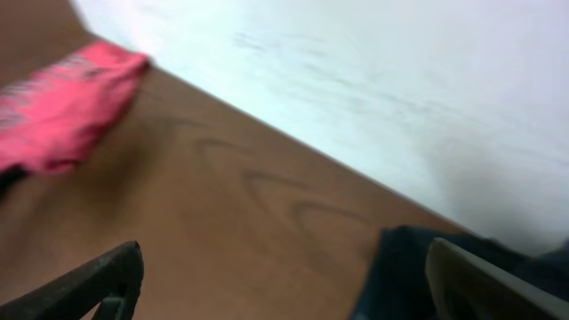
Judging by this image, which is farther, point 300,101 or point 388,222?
point 300,101

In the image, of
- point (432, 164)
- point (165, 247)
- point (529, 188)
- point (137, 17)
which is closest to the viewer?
point (529, 188)

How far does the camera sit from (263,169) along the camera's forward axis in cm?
44.2

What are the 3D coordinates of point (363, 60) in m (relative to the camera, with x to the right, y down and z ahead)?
(0.088, -0.105, 0.310)

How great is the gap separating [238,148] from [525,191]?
1.213 ft

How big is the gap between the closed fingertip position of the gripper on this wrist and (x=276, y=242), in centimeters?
27.8

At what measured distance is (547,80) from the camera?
218 millimetres

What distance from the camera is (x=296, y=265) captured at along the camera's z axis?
0.342 m

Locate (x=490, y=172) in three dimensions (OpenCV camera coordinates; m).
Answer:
(0.214, 0.014, 0.294)

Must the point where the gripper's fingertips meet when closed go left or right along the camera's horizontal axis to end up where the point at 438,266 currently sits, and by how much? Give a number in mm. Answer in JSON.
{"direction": "right", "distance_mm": 49}

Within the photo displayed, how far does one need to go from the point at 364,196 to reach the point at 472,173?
134 mm

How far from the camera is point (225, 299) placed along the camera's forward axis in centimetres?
32.1

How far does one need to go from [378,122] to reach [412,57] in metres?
0.092

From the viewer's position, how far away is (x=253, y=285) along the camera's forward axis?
1.081 ft

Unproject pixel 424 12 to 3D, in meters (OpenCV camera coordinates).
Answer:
(0.122, -0.124, 0.244)

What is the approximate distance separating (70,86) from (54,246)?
316mm

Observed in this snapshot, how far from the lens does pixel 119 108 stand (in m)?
0.543

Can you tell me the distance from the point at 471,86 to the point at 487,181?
11.1 centimetres

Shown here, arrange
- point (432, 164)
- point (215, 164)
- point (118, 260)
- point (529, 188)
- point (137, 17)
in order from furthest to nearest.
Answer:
point (137, 17)
point (215, 164)
point (432, 164)
point (529, 188)
point (118, 260)

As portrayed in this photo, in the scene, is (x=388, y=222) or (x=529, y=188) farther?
(x=388, y=222)

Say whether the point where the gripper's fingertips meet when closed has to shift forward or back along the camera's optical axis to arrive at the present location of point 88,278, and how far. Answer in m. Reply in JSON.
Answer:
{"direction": "back", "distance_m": 0.025}

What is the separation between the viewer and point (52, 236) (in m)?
0.384

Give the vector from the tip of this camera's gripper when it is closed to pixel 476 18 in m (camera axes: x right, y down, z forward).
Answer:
(0.152, -0.144, 0.128)

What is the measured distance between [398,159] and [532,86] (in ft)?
0.518

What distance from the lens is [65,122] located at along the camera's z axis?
49.1 cm

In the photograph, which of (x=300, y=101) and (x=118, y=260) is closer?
(x=118, y=260)

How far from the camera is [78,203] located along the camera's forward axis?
1.368 ft
